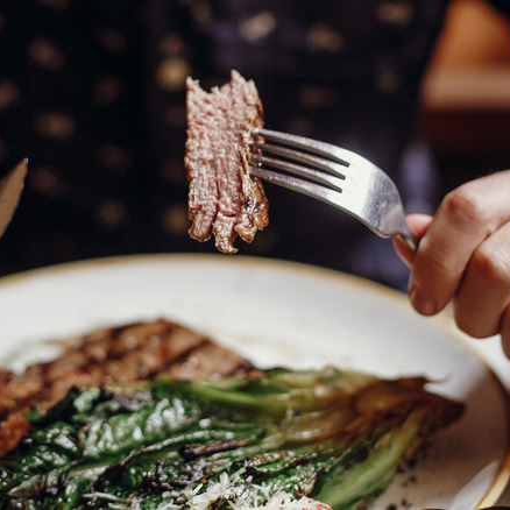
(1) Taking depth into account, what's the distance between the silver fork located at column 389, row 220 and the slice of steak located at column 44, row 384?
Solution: 6.6 inches
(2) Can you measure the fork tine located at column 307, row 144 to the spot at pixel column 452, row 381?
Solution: 6.0 inches
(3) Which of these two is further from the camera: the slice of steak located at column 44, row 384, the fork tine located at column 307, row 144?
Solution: the slice of steak
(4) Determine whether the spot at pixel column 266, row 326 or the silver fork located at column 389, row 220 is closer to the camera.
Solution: the silver fork located at column 389, row 220
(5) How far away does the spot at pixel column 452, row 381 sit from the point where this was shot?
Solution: 15.6 inches
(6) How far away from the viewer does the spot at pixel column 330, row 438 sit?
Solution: 13.7 inches
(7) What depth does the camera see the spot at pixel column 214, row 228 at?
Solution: 12.0 inches
